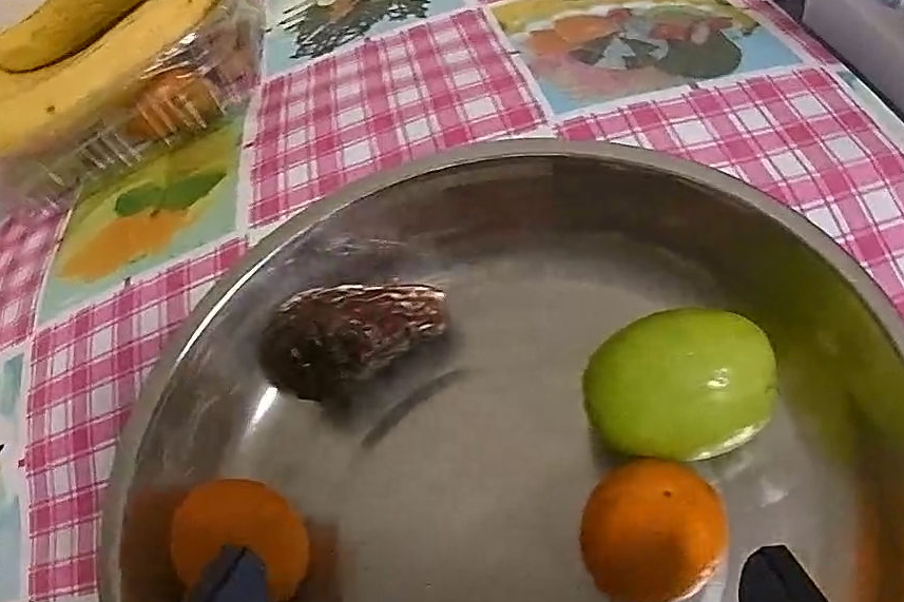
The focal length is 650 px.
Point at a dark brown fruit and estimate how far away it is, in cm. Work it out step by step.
Pixel: (329, 340)
Opposite edges: (268, 375), (419, 285)
Size in pixels = sqrt((419 - 268)^2 + (375 - 285)^2) = 176 px
True size: about 5.5 cm
Depth = focal length * true size / size in pixels = 650 * 5.5 / 176 = 20.3 cm
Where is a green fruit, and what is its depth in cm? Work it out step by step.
Pixel: (687, 382)
Opposite edges: (583, 384), (776, 384)
Size in pixels = 776 - 583 = 193 px
True size: about 5.0 cm
Depth = focal length * true size / size in pixels = 650 * 5.0 / 193 = 16.8 cm
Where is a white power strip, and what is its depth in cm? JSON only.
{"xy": [857, 6], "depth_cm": 22.4}
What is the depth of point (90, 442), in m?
0.22
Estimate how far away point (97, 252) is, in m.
0.26
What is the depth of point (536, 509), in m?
0.18
